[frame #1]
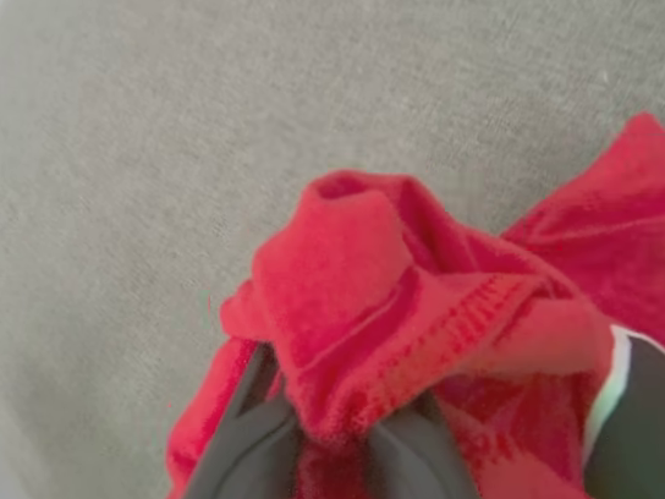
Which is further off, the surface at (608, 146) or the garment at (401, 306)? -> the surface at (608, 146)
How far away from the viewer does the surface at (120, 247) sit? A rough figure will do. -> ~27 cm
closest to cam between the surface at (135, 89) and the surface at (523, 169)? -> the surface at (523, 169)
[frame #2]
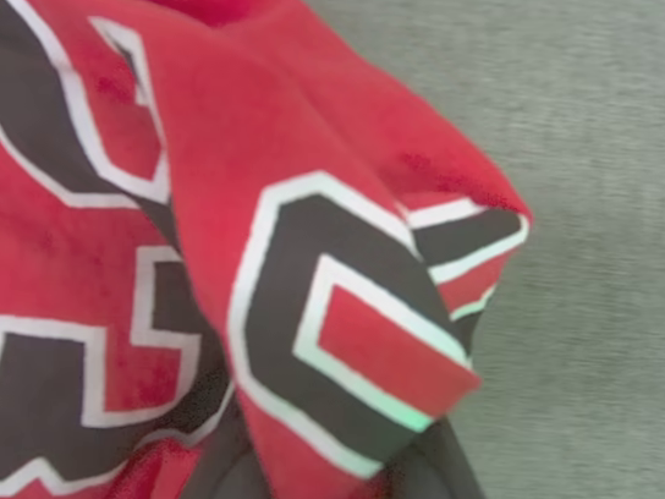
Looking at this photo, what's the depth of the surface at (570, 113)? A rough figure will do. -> ~16 cm
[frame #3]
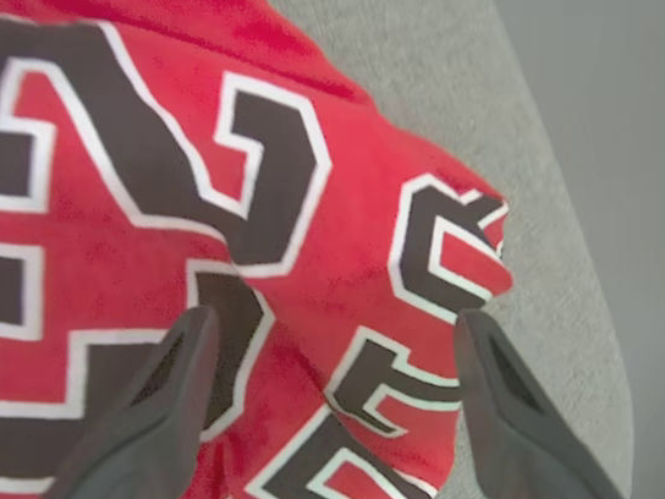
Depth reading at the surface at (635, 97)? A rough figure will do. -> ~45 cm
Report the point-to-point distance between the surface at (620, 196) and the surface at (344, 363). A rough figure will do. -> ~40 cm
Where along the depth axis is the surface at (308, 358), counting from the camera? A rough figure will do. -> ~14 cm
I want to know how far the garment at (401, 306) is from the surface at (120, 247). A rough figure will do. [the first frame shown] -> ~21 cm
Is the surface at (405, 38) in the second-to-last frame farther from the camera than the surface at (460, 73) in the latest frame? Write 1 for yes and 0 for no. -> 0
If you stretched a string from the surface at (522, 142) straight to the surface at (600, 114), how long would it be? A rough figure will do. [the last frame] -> ~29 cm
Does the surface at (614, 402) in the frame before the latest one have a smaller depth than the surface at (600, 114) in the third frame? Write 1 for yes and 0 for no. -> 1
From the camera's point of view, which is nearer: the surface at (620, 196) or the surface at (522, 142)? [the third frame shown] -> the surface at (522, 142)
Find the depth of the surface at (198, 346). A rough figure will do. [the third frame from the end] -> ~24 cm
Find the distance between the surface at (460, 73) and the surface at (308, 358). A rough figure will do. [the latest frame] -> ~11 cm
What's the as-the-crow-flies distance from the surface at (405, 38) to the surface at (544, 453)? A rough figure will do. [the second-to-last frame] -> ~11 cm
